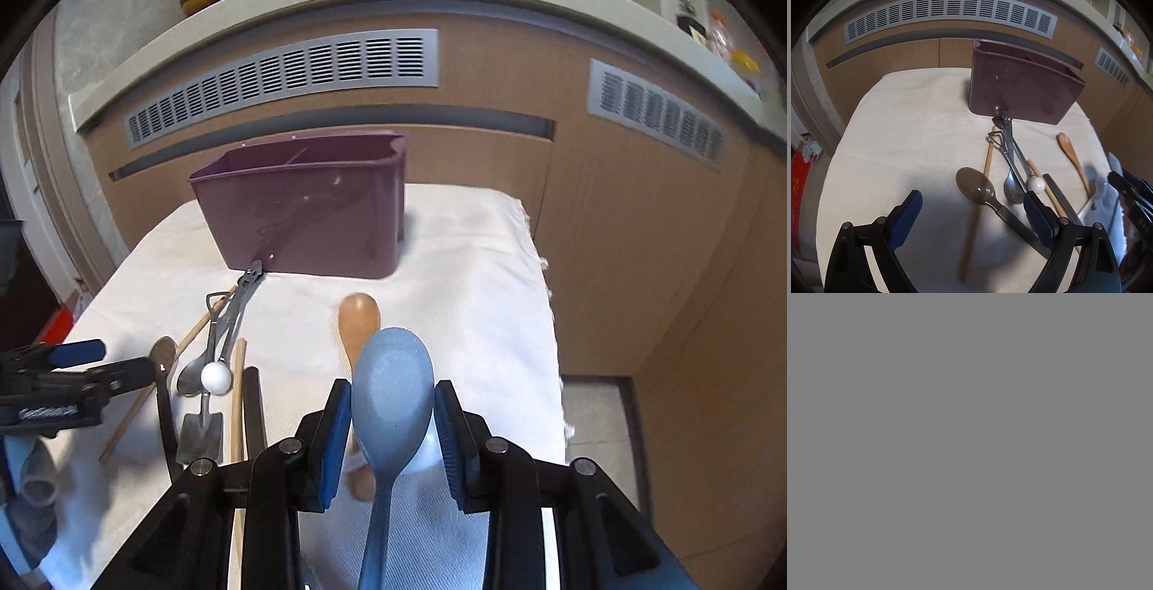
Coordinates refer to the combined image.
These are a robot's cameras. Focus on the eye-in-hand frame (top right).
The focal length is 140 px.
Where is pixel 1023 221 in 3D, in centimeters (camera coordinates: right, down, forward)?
(5.6, 7.6, 13.3)

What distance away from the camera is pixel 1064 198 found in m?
0.148

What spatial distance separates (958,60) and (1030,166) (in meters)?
0.318

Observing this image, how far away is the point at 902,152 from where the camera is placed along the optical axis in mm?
166

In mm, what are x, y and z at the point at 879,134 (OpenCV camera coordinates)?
(-143, -28, 178)

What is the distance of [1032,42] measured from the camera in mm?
258

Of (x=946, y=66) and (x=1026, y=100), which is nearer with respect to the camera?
(x=1026, y=100)

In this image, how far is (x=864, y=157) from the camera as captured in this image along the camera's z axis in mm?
155

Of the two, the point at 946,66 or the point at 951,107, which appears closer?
the point at 951,107

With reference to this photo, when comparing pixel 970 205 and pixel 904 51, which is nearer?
pixel 970 205

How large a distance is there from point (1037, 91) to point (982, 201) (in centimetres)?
16.6

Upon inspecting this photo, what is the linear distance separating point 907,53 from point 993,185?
383 millimetres

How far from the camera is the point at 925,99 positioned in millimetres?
229

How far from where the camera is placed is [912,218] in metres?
0.085

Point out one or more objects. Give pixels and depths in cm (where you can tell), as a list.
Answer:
- white-knobbed utensil [1035,184]: 14.5 cm
- box [1024,90]: 17.2 cm
- wooden chopstick [989,159]: 17.3 cm
- wooden spoon [1069,153]: 18.8 cm
- dark metal spoon [974,187]: 15.0 cm
- white spoon [1094,196]

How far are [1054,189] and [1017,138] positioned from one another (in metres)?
0.092

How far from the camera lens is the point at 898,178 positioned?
5.77 inches

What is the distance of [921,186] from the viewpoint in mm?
145
